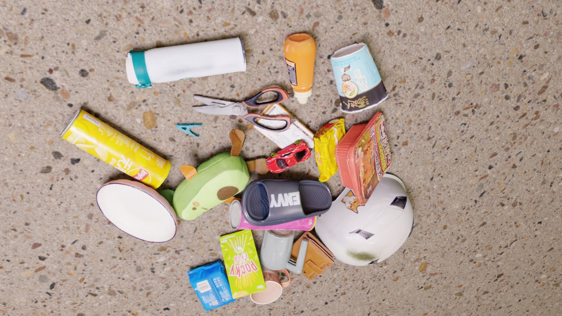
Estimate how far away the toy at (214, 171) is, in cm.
90.5
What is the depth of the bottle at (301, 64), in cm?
84.5
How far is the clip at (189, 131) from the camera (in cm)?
87.3
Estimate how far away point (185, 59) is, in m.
0.743
